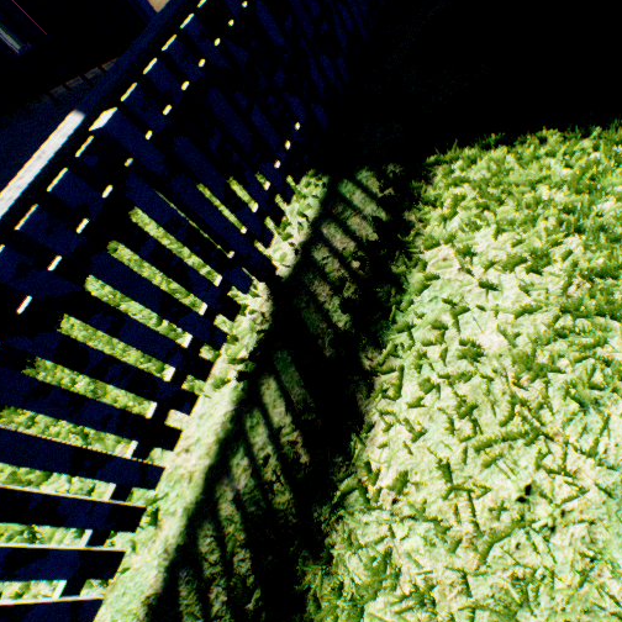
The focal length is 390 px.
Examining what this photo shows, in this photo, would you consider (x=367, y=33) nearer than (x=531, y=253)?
No

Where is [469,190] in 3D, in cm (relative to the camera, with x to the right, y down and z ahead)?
(101, -76, 238)

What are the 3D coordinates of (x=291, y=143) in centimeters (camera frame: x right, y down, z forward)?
(-14, -128, 298)

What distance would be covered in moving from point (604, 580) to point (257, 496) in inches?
59.8

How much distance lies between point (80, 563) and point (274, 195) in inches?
92.9

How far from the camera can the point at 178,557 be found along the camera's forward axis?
2218 millimetres

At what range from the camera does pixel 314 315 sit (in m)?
2.55

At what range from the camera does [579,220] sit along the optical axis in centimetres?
192

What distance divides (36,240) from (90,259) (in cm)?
22

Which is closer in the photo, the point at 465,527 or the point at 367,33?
the point at 465,527

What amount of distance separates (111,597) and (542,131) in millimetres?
3670

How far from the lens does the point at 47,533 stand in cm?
273

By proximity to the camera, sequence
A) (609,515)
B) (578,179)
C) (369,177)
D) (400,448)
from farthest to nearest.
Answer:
(369,177) → (578,179) → (400,448) → (609,515)

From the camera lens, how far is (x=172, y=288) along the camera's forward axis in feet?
11.3

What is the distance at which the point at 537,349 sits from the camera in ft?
5.73

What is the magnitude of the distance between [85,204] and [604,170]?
2596mm

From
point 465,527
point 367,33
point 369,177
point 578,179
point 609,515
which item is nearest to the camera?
point 609,515

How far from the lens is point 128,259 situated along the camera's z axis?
158 inches

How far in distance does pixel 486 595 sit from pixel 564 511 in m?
0.42

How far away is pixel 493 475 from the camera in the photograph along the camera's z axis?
1.62m

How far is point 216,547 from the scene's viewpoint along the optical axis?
213cm

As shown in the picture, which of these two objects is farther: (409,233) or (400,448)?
(409,233)

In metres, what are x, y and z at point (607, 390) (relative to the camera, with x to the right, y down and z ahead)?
(1.18, 0.31, 1.49)
